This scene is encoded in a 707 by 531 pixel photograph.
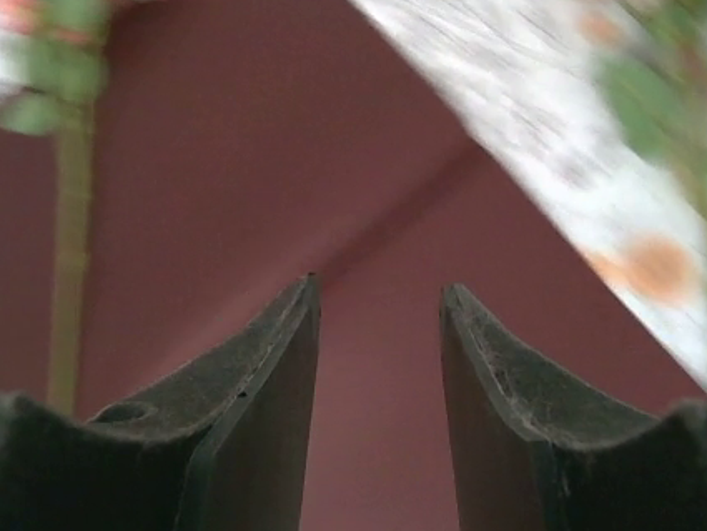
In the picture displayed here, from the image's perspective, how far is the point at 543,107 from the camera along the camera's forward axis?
0.41 m

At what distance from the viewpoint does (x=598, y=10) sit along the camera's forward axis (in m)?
0.41

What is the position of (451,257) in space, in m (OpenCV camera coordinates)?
(0.062, -0.006, 0.413)

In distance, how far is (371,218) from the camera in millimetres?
428

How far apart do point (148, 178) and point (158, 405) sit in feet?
1.36

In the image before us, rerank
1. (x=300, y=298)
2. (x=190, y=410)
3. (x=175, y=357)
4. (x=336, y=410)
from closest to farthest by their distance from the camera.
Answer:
1. (x=190, y=410)
2. (x=300, y=298)
3. (x=336, y=410)
4. (x=175, y=357)

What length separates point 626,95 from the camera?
380mm

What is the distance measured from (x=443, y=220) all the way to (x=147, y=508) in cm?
37.4

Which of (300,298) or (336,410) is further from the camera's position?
(336,410)

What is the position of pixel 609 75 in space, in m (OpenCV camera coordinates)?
(0.157, -0.116, 0.384)

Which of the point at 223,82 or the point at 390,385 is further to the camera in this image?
the point at 223,82

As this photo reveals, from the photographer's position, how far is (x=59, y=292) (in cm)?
46.8

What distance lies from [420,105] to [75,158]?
0.25 m

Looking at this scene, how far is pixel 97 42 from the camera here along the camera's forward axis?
490 mm

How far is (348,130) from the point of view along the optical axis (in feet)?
1.45

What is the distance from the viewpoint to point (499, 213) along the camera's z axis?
0.41 m

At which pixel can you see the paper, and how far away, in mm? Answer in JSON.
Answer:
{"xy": [283, 97], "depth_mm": 455}

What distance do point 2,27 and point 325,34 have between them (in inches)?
10.48
